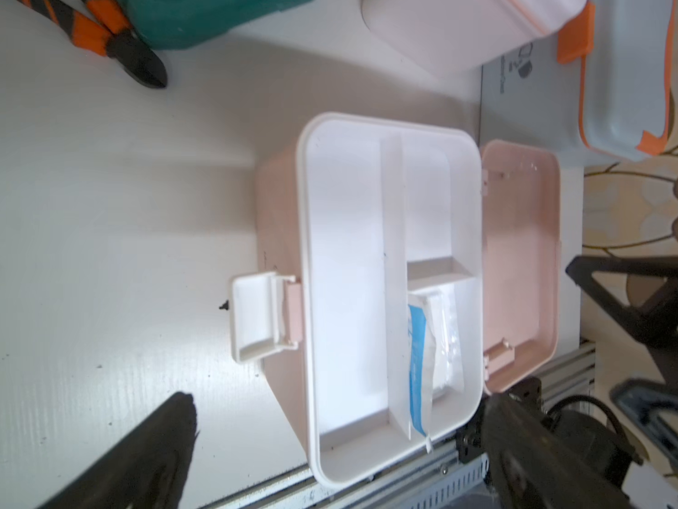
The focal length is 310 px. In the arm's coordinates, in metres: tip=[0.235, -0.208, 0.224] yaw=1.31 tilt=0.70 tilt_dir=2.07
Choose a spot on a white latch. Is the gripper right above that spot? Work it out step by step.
White latch: at (264, 295)
Going straight down, the gripper lands at: (254, 327)
Gap right in the image ≈ 0.005 m
Gap up in the image ≈ 0.017 m
Image right, in the arm's axes = (cos(yaw), sin(yaw)) = (cos(1.31), sin(1.31)) = (0.258, 0.966)
Image up, in the arm's axes = (-sin(yaw), cos(yaw)) = (-0.966, 0.258)
Move = gap right × image right + gap up × image up = 0.005 × (0.258, 0.966) + 0.017 × (-0.966, 0.258) = (-0.015, 0.009) m
Goal = tip + move = (0.235, -0.208) + (-0.015, 0.009) = (0.220, -0.199) m
Length of the move = √((-0.015)² + 0.009²) = 0.017 m
Lined up (within 0.02 m)? 0.017 < 0.02, so yes
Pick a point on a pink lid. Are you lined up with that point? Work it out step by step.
Pink lid: at (520, 170)
Going straight down, the gripper lands at: (254, 327)
Gap right in the image ≈ 0.279 m
Gap up in the image ≈ 0.111 m
Image right, in the arm's axes = (cos(yaw), sin(yaw)) = (cos(1.31), sin(1.31)) = (0.258, 0.966)
Image up, in the arm's axes = (-sin(yaw), cos(yaw)) = (-0.966, 0.258)
Move = gap right × image right + gap up × image up = 0.279 × (0.258, 0.966) + 0.111 × (-0.966, 0.258) = (-0.035, 0.298) m
Goal = tip + move = (0.235, -0.208) + (-0.035, 0.298) = (0.200, 0.090) m
Length of the move = √((-0.035)² + 0.298²) = 0.300 m
Lined up (within 0.02 m)? 0.300 ≥ 0.02, so no
